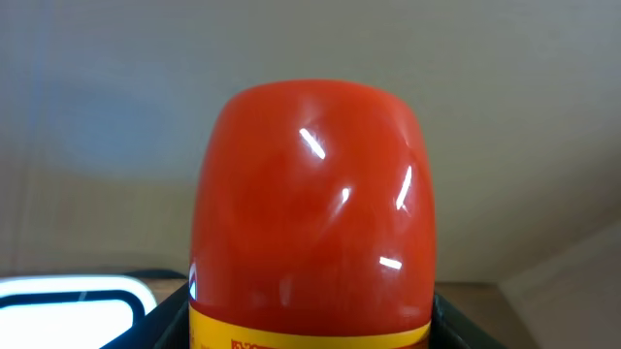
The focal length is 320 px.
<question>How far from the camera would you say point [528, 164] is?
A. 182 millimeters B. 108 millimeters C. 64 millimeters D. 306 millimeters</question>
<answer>D. 306 millimeters</answer>
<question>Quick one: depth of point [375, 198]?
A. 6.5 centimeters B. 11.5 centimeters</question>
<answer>A. 6.5 centimeters</answer>
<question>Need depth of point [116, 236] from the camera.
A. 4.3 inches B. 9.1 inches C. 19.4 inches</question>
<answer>B. 9.1 inches</answer>
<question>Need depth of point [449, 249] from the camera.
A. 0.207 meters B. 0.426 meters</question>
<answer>B. 0.426 meters</answer>
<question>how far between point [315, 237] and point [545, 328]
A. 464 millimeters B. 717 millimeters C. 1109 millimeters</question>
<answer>B. 717 millimeters</answer>
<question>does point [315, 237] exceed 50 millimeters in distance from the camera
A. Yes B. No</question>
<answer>A. Yes</answer>
